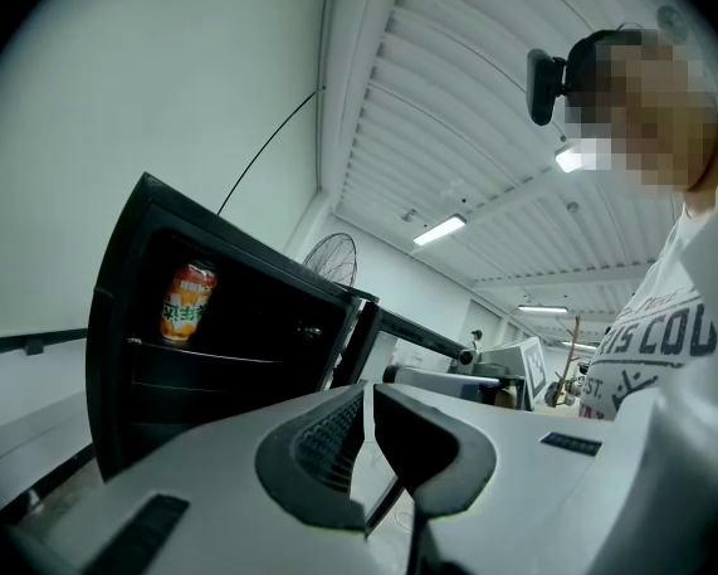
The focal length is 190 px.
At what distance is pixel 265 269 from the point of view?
0.727 feet

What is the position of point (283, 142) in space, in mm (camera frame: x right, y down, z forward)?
(-617, -1176, 1274)

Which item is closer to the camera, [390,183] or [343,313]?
[343,313]

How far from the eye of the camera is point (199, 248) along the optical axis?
0.162 m

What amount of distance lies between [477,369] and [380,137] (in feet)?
8.149

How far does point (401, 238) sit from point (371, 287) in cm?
128.8

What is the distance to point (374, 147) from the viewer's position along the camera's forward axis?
6.718ft

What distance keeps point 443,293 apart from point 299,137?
4.130m

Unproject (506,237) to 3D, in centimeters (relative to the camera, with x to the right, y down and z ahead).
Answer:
(221.9, -78.0, 238.0)

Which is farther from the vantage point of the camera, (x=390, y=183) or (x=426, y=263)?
(x=426, y=263)

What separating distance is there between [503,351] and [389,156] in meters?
2.589

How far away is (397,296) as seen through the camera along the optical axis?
4.092m

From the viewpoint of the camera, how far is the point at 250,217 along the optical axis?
1.448 meters

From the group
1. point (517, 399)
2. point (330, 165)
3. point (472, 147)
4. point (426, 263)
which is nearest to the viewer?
point (517, 399)

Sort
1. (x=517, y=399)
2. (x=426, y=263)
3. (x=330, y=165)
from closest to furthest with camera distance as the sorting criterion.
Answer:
(x=517, y=399), (x=330, y=165), (x=426, y=263)

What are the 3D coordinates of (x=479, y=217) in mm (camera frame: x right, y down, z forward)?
(1593, -949, 2173)

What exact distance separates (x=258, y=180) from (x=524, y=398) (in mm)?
1752

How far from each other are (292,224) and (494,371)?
2855 millimetres

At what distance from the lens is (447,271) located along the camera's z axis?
4188mm

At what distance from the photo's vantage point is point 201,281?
0.213 meters

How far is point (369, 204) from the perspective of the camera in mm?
3372

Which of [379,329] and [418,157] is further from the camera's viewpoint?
[418,157]

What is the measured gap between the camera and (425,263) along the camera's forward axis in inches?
166.93
